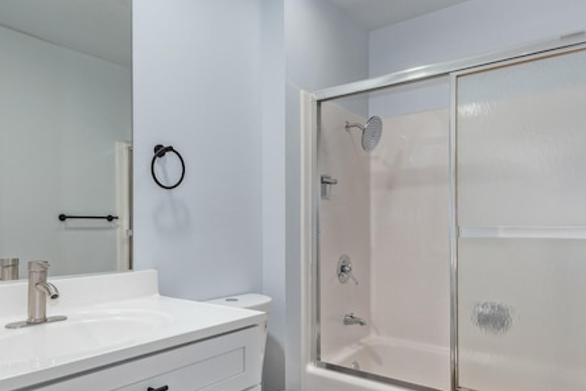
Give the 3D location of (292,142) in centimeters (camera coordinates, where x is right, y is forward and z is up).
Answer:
(-1, 206, 27)

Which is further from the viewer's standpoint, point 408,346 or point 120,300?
point 408,346

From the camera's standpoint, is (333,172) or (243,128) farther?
(333,172)

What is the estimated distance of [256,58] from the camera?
2.06 metres

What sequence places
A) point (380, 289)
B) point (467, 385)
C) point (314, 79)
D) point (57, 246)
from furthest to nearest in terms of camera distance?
point (380, 289)
point (314, 79)
point (467, 385)
point (57, 246)

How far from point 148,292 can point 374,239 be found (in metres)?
1.68

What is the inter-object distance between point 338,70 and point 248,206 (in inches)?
42.8

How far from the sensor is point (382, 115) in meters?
2.69

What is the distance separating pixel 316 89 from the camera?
7.36 feet

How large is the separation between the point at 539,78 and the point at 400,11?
1.13m

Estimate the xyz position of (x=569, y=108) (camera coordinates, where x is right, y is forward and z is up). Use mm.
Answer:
(1198, 1851, 372)

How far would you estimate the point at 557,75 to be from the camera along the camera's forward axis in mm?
1767

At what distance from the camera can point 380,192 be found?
270cm

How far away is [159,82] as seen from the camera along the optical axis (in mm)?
1561

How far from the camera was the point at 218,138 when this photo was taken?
1.81 m

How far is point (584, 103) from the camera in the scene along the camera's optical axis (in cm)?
184

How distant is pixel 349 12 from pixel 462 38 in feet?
2.31

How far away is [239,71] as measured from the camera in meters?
1.95

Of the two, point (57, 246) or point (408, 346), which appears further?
point (408, 346)

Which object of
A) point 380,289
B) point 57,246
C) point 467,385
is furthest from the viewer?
point 380,289

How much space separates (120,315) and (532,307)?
173 centimetres

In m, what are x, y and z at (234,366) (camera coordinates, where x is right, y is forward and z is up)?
(-0.16, 1.03, -0.45)

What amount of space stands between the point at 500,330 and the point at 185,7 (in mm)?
1938
